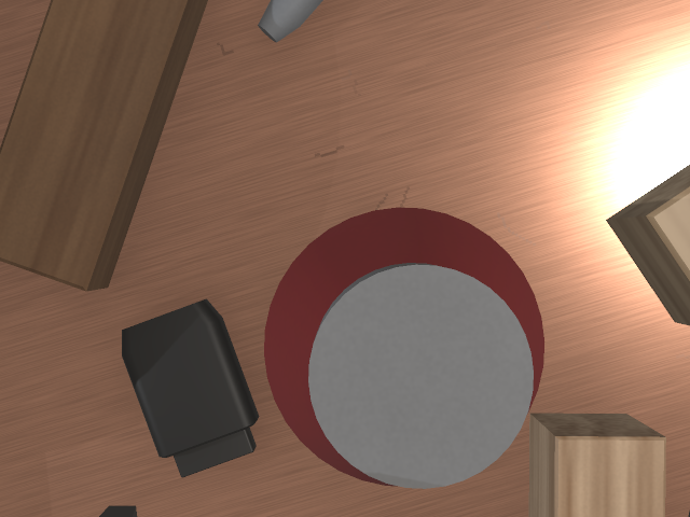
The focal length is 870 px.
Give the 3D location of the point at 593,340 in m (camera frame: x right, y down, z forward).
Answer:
(0.064, 0.021, 0.226)

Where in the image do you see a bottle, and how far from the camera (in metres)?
(404, 348), 0.116 metres

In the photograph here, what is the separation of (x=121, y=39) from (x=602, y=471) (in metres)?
0.150

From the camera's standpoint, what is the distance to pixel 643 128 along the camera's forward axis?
0.225 meters

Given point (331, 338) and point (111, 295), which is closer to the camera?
point (331, 338)

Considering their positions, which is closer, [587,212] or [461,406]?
[461,406]

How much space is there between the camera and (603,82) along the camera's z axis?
0.225 metres

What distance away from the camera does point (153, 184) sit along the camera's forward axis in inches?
8.87

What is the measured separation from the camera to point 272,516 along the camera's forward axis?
0.226 meters

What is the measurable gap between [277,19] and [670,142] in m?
0.105

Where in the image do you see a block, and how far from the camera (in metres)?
(84,136), 0.204 metres

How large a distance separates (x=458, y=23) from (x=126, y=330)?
115mm

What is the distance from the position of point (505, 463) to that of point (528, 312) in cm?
9.4

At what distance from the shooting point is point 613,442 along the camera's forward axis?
0.197 m

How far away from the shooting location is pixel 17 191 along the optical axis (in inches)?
8.05

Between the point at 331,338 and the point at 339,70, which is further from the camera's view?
the point at 339,70

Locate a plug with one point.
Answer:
[191, 387]

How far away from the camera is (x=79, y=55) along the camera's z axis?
0.670 feet

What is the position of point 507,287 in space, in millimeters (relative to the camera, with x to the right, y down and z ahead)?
(26, 5, 140)

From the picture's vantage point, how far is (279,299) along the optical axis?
0.147 meters
